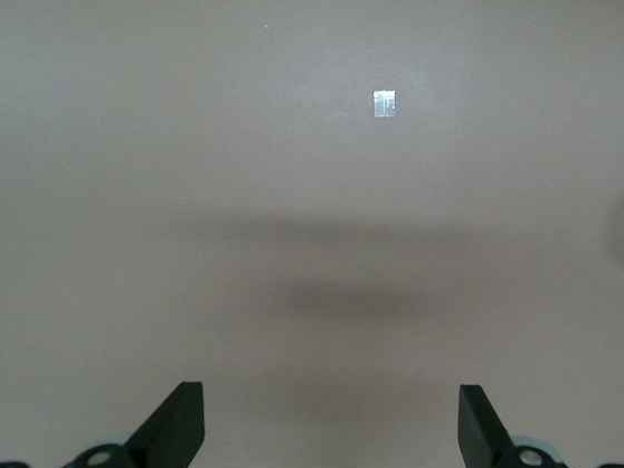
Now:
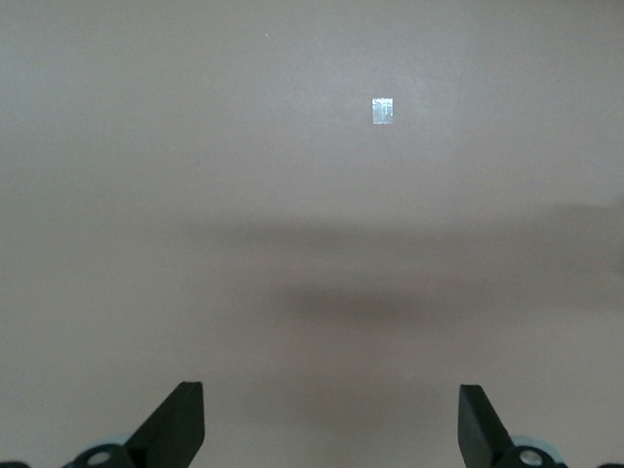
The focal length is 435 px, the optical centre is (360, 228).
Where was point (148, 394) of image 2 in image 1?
[146, 391]
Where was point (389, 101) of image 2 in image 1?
[391, 93]
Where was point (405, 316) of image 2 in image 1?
[406, 312]
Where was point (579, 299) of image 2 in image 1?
[582, 295]
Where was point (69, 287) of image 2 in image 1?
[66, 282]
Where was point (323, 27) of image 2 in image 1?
[324, 18]
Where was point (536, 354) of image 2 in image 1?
[538, 350]
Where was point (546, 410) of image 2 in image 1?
[548, 407]
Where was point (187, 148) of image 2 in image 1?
[185, 141]
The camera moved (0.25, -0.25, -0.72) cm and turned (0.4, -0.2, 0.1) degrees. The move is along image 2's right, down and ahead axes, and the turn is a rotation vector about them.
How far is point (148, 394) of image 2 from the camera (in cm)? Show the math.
Same point in image 1: (146, 391)
Lens distortion: small
With the camera's turn undone = (146, 391) rotated by (-0.4, 0.2, -0.1) degrees = (148, 395)
Disparity in y = 395 - 394 = 1 px, too small to triangulate
Estimated depth ~ 59.8 cm
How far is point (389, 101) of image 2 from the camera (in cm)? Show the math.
Same point in image 1: (391, 93)
Lens distortion: small
With the camera's turn undone = (391, 93) rotated by (-0.4, 0.2, -0.1) degrees = (392, 96)
Disparity in y = 96 - 101 = -5 px, too small to triangulate
Estimated depth ~ 51.0 cm
